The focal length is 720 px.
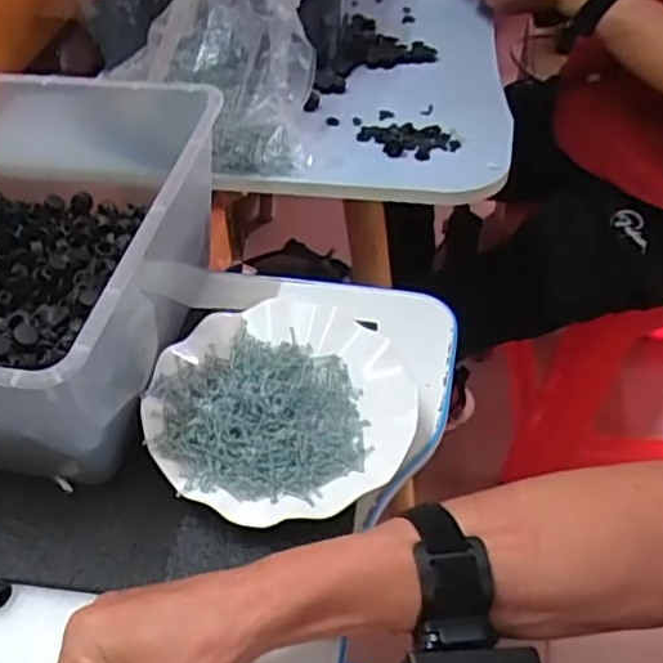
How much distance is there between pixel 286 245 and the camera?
5.587 feet

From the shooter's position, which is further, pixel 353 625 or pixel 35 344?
pixel 35 344

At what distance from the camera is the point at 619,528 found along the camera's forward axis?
356 millimetres

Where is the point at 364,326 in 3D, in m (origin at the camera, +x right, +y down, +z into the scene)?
(0.024, -0.001, 0.555)

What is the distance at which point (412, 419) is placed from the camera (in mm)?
490

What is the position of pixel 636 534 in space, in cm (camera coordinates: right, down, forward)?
(14.8, 10.1, 35.5)

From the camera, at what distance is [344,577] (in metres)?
0.35

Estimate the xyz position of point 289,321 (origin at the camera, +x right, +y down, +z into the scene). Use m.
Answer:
(-0.034, -0.006, 0.554)

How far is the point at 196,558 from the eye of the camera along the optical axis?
433mm

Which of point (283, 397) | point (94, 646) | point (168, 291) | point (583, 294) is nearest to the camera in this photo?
point (94, 646)

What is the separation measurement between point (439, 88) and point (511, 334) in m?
0.31

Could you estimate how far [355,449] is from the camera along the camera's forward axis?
47.6cm

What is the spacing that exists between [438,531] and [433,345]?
227mm

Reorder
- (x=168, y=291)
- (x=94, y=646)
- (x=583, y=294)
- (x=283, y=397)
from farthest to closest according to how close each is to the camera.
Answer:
(x=583, y=294)
(x=168, y=291)
(x=283, y=397)
(x=94, y=646)

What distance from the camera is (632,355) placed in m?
1.38

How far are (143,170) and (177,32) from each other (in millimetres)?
122

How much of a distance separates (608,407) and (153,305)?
104.1cm

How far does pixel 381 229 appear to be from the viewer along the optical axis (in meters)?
0.73

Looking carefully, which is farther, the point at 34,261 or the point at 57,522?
the point at 34,261

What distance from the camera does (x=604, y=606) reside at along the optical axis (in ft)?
1.18

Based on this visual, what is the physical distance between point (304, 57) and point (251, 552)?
42.2cm

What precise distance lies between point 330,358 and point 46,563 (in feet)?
0.80

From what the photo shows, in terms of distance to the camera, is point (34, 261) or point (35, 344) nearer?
point (35, 344)
